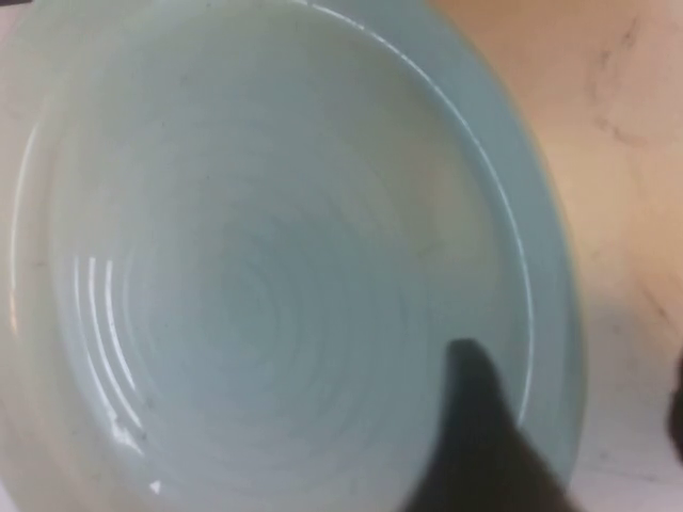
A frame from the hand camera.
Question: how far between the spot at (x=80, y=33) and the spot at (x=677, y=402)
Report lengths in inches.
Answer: 7.3 inches

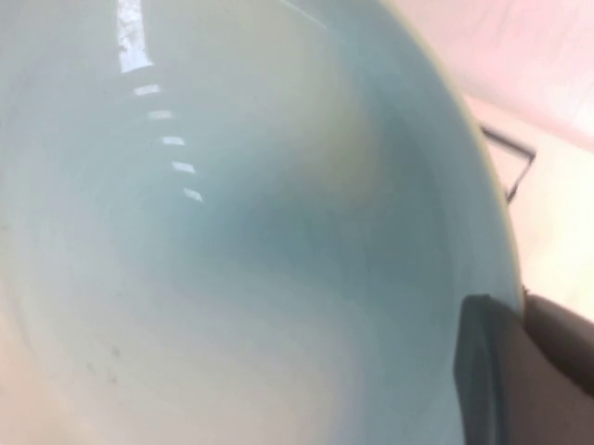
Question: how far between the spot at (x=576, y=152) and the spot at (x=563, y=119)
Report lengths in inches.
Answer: 1.5 inches

